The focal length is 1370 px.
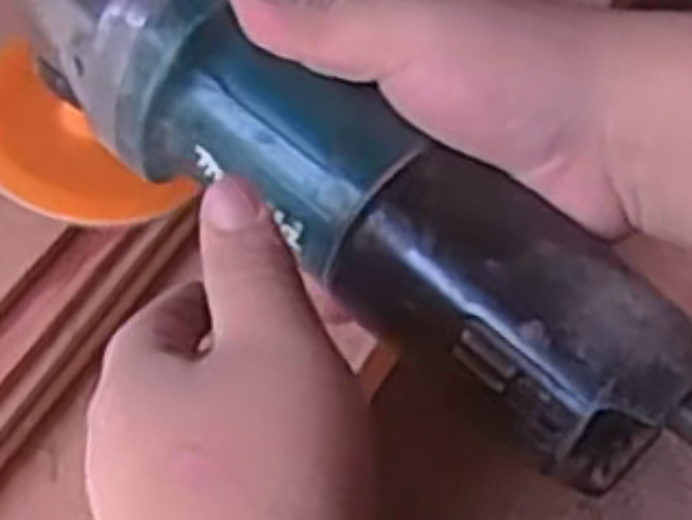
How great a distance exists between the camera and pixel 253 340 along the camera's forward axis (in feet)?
1.077

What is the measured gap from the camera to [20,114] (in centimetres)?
49.0

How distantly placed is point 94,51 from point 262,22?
0.058m

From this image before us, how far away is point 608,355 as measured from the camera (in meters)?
0.381

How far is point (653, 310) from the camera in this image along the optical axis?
1.285ft

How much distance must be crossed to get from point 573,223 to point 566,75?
0.153 ft

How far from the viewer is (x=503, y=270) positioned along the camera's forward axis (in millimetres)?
389

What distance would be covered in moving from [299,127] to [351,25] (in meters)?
0.034

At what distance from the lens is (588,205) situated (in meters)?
0.412

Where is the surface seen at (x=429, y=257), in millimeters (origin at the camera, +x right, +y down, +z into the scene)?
(24, -1, 394)

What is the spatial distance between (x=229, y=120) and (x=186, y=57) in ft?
0.076

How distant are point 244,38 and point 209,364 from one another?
0.128m

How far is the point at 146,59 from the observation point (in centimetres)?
41.7

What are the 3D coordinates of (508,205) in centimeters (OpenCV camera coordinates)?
(4.8, -1.6, 40.8)

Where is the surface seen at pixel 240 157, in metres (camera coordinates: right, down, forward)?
(-0.032, -0.031, 0.418)

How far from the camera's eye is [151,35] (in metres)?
0.415

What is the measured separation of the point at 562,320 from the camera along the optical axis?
1.255 feet

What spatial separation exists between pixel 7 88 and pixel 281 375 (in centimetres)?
22.1
